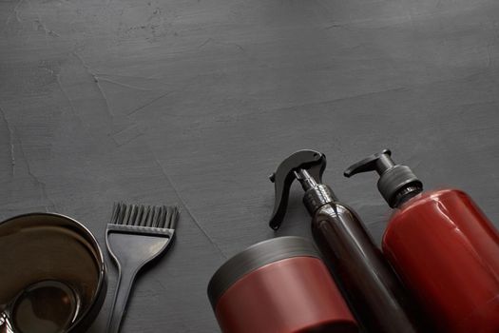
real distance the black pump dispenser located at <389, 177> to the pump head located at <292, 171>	3.3 inches
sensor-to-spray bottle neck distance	26.8 inches
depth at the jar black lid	23.5 inches
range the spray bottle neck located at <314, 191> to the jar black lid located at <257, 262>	4.1 inches
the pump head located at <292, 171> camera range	27.6 inches
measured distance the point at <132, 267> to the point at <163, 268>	1.0 inches
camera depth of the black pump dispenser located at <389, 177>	26.0 inches
